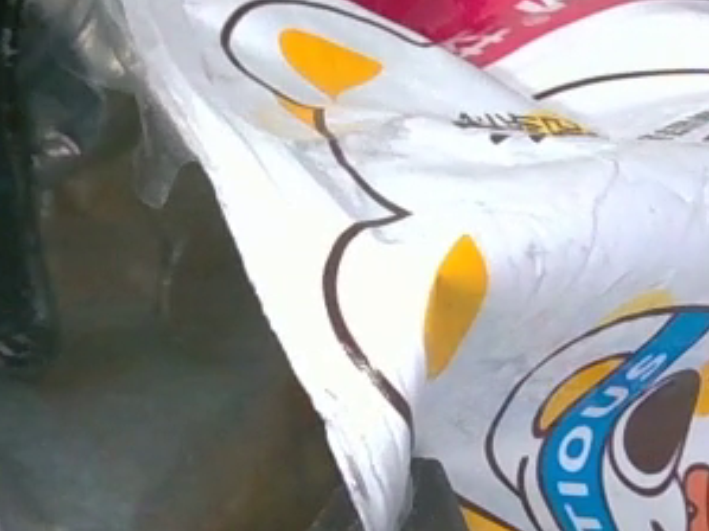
Can you tell if pixel x=333, y=55 is more than 4in away from the camera? Write 1 for yes and 0 for no. 1
Are the camera and pixel x=496, y=373 separated by more than 8in? Write 1 for yes and 0 for no. 0
please estimate depth for pixel x=658, y=503
[inches] Tell me briefly. In this image, the depth of pixel x=658, y=503 is roughly 7.2in.
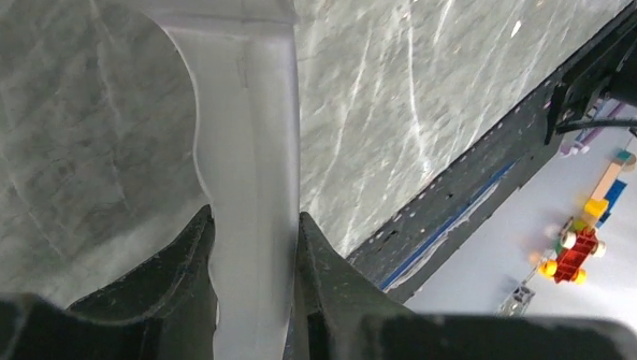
Can you tell if pixel x=80, y=206 is more than 3in away from the camera? Write 1 for yes and 0 for no. 1
Are the camera and pixel x=373, y=170 separated by more than 20in? Write 1 for yes and 0 for no. 0
please estimate depth for pixel x=507, y=90
[inches] Tell me briefly. In this image, the depth of pixel x=507, y=90 is roughly 12.0in.
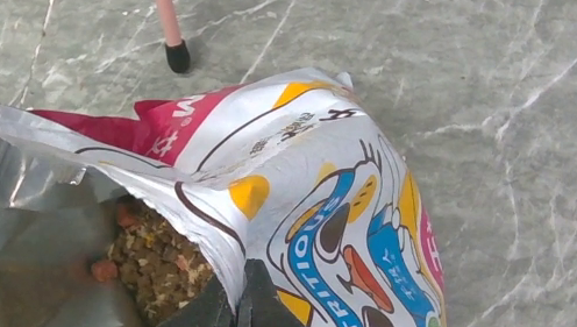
Can you tell if pixel x=209, y=22 is more than 10in away from the camera? Write 1 for yes and 0 for no. 1
Are the camera and pixel x=343, y=56 separated by more than 40in? Write 1 for yes and 0 for no. 0
please estimate depth for pixel x=37, y=33
[inches] Tell me briefly. In this image, the depth of pixel x=37, y=33 is roughly 17.8in.
